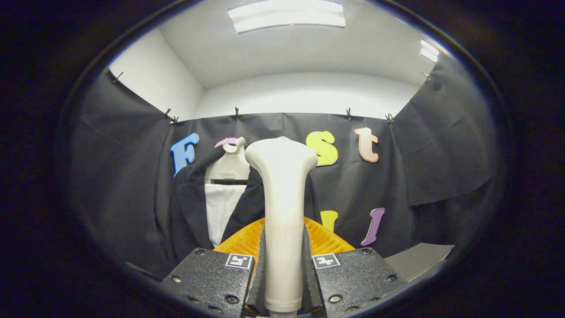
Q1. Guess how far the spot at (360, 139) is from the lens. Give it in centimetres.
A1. 82.1 centimetres

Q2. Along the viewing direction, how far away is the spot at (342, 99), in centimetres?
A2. 112.4 centimetres

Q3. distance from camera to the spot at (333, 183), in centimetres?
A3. 72.6 centimetres

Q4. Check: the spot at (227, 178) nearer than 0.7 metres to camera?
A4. yes

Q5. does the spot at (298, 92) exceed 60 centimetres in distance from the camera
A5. yes

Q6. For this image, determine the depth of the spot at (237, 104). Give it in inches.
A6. 51.7 inches

